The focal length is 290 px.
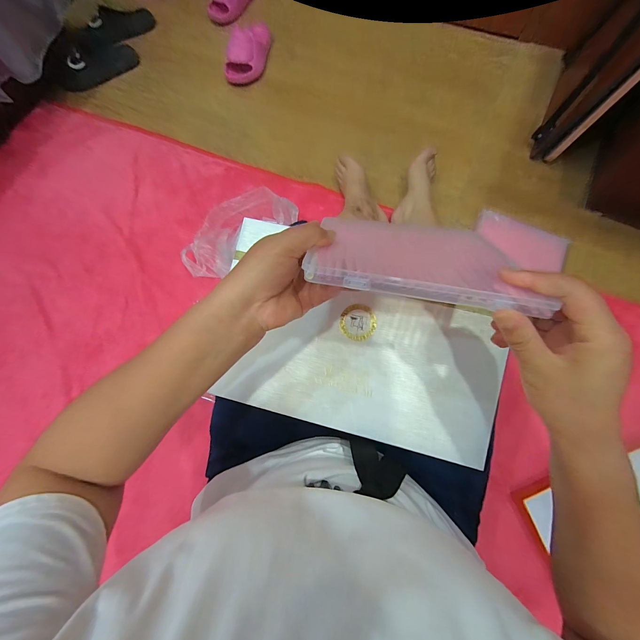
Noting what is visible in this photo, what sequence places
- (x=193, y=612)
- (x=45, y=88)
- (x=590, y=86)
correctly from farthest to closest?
(x=45, y=88) > (x=590, y=86) > (x=193, y=612)

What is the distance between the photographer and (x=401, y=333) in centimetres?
37.7

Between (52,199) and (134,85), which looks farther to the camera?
(134,85)

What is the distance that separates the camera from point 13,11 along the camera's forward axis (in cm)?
82.5

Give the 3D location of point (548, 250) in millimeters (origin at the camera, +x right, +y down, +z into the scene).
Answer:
(518, -158, 663)

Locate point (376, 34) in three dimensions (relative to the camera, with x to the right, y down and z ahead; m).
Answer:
(0.195, -0.981, 1.004)

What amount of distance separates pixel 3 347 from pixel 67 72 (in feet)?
2.992

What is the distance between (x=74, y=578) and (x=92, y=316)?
0.699 m

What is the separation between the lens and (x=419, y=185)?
68.3 cm

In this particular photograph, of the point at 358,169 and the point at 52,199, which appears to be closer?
the point at 358,169

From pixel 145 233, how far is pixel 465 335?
814mm

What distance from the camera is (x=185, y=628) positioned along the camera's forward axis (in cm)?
15.4

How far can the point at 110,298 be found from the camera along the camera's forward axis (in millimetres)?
734

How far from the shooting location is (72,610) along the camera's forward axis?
0.548 feet

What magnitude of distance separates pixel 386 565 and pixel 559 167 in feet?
3.371

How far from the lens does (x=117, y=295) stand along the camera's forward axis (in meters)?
0.736

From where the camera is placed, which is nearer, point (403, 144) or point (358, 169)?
point (358, 169)

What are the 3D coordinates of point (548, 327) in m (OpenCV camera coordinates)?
(0.199, 0.006, 0.254)

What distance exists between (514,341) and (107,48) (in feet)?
5.078

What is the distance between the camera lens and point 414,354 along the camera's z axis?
37.4cm

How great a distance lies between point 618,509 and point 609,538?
2.5 cm

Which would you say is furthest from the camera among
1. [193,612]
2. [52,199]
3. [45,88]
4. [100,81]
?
[100,81]

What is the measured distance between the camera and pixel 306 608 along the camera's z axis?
17.0 cm
